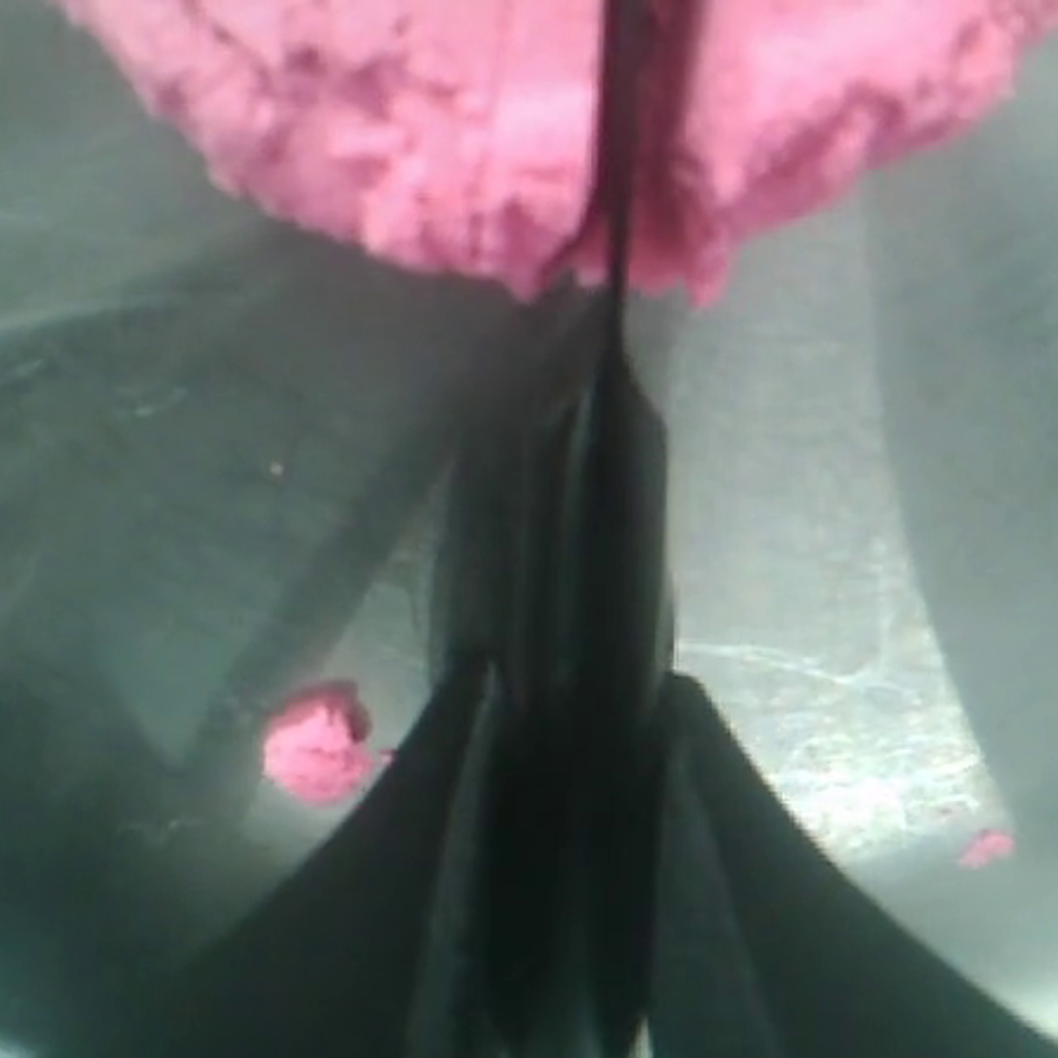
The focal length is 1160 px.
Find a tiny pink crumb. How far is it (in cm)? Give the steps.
Location: (321, 743)
Opposite edges: (265, 773), (367, 723)
Size in pixels = sqrt((367 - 265)^2 + (773 - 723)^2) = 114 px
Physical size: about 1.1 cm
Depth = focal length * physical size / size in pixels = 1160 * 1.1 / 114 = 11.2 cm
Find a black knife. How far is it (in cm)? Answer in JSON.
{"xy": [616, 472], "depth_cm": 10.5}
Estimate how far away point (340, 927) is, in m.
0.074
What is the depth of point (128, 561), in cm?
10.6
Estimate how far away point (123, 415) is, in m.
0.100
